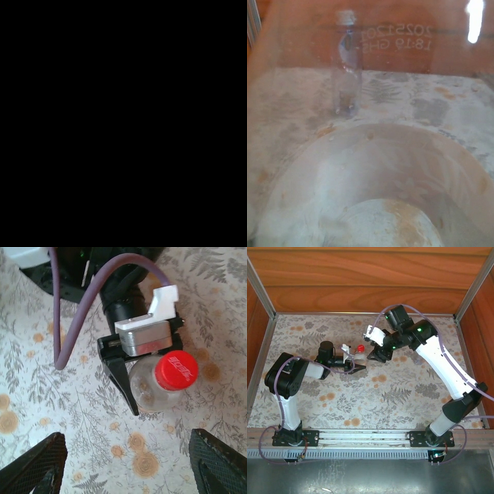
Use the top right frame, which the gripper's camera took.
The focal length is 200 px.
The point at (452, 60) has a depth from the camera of 25.4 inches.
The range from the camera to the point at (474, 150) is 12.3 inches.
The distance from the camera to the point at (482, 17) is 22.8 inches.
